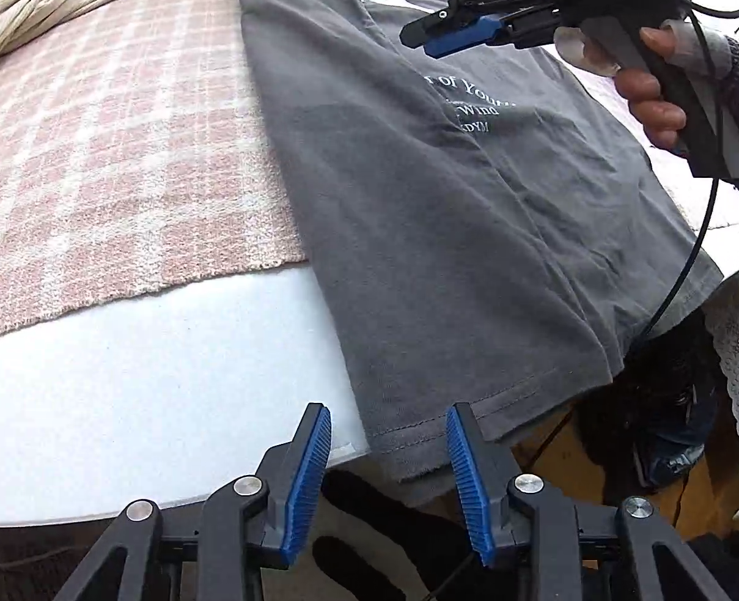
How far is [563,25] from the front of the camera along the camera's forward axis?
15.3 cm

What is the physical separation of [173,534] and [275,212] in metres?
0.128

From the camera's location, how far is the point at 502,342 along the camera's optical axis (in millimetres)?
152

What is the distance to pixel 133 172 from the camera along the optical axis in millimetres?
144

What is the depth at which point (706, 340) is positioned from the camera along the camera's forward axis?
2.132 feet

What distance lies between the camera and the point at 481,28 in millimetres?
195

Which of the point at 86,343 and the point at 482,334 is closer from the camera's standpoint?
the point at 86,343

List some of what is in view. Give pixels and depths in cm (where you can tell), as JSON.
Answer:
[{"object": "grey T-shirt", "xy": [458, 217], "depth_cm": 17.1}, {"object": "beige garment", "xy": [24, 22]}, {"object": "white table", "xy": [110, 389], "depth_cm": 10.7}, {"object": "pink checked blanket", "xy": [91, 144], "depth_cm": 14.5}]

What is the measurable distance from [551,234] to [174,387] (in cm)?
19.5

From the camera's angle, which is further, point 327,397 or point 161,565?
point 327,397

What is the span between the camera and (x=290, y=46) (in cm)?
20.8

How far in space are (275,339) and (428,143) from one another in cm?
13.1

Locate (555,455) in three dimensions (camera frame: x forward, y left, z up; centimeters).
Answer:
(59.7, -34.6, -29.0)

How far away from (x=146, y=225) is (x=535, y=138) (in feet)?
0.790

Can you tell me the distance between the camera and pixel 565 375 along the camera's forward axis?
153 millimetres

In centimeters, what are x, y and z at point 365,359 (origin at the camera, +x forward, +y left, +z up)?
(13.3, 0.1, -2.1)

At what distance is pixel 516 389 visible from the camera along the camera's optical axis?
144 millimetres

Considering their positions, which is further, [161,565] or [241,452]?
[241,452]
